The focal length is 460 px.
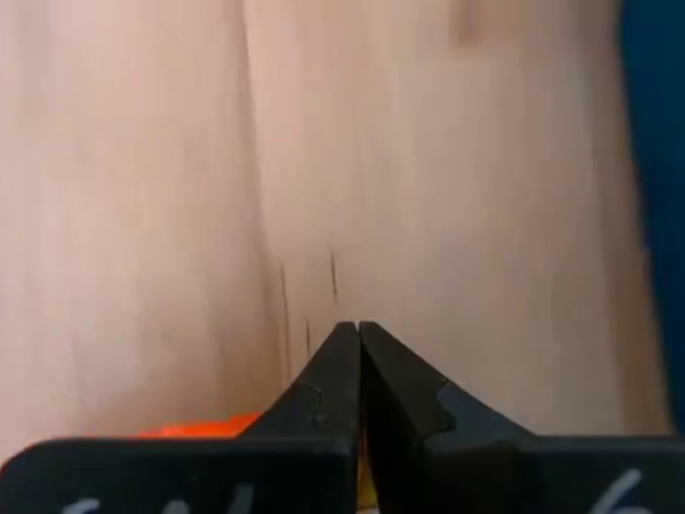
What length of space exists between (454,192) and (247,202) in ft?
0.215

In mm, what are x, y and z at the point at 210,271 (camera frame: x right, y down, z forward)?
(-41, 5, 142)

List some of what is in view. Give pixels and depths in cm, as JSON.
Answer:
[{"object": "orange strip", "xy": [200, 426], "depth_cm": 13.9}]

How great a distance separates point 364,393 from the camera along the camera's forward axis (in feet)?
0.284

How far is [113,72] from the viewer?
0.462ft

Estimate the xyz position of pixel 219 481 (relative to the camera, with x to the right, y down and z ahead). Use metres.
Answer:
(-0.010, 0.017, 0.035)

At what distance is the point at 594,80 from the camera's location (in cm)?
15.5

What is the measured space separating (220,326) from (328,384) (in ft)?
0.254

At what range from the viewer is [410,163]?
149mm

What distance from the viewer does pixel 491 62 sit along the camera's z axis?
0.152 meters

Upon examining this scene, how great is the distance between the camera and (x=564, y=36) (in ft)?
0.507

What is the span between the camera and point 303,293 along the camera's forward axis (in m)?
0.144

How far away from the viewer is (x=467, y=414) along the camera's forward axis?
0.065 m

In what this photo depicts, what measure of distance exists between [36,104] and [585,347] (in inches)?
7.47

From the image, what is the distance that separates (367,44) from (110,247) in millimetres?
103
